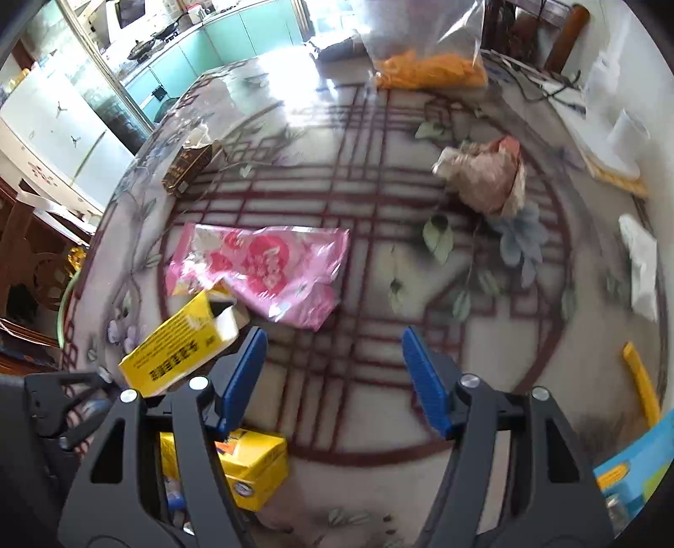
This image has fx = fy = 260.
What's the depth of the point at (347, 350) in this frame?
176 mm
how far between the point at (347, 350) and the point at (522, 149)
282 mm
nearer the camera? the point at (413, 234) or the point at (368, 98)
The point at (413, 234)
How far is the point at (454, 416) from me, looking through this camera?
61 mm
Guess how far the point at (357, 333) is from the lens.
180 mm
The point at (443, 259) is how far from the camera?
189 mm
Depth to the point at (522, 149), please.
217 mm
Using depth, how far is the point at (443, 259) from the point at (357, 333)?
86 mm
